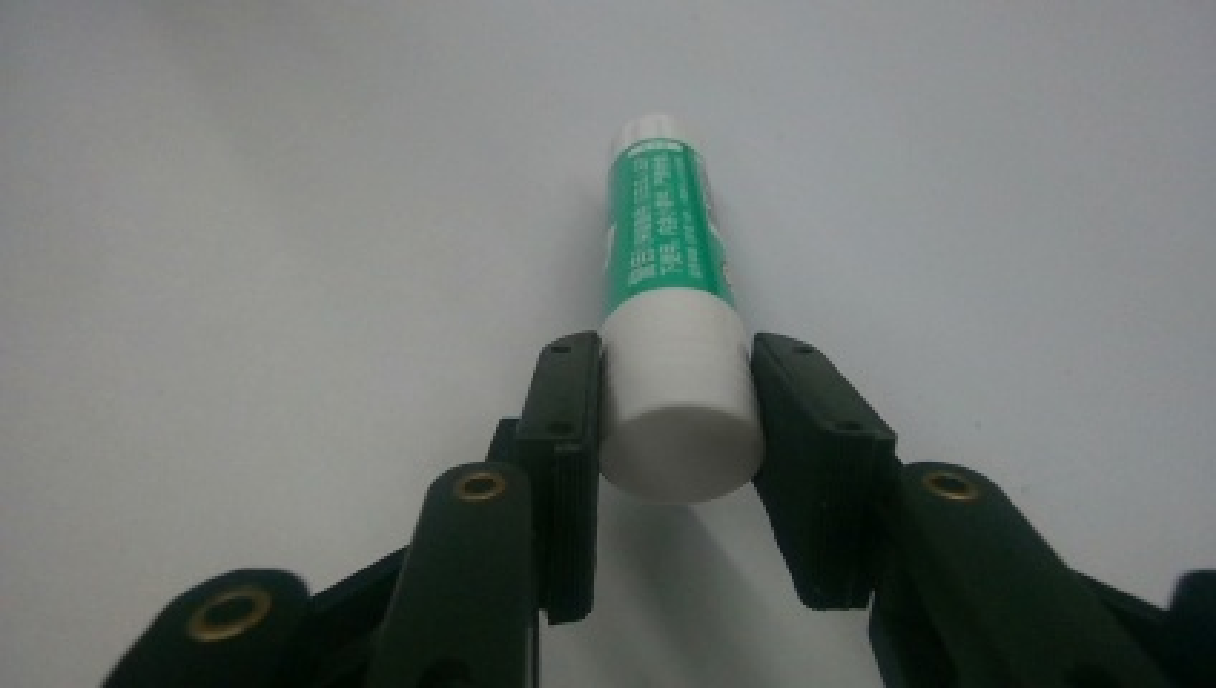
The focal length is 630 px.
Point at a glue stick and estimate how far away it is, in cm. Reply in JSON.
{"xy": [681, 437], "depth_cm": 8.0}
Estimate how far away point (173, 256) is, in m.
0.152
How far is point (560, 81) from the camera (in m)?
0.197
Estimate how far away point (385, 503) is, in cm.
12.1
